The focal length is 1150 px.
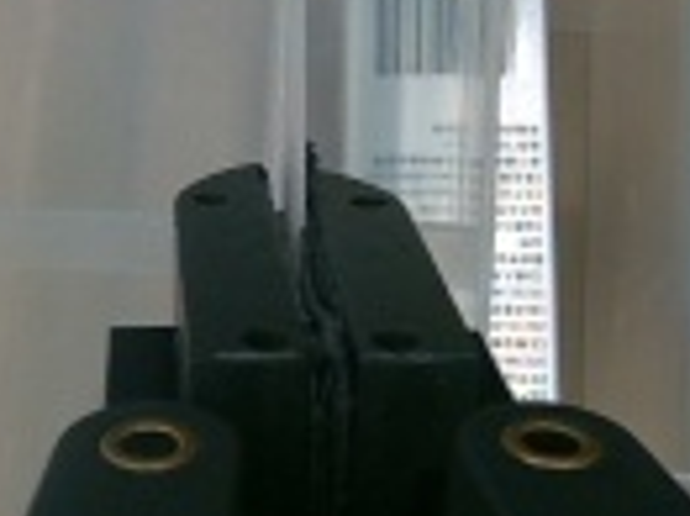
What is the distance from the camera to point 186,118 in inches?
8.30

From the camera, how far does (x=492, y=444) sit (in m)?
0.080

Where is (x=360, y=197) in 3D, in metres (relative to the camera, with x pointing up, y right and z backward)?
(0.007, 0.001, -0.127)

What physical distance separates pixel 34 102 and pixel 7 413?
5.8 cm

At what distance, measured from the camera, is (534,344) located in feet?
0.638

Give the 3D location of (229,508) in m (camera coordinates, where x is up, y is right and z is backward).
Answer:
(-0.016, -0.008, -0.072)

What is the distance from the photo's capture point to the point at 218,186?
0.128 m

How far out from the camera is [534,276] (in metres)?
0.198

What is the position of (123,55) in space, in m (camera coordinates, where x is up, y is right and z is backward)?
(0.038, -0.042, -0.213)

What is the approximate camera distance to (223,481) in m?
0.075

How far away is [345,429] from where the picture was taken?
0.290 ft

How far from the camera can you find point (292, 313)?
94mm

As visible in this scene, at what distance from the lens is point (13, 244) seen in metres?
0.206

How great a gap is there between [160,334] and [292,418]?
21 millimetres

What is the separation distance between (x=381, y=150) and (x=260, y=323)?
0.375 ft
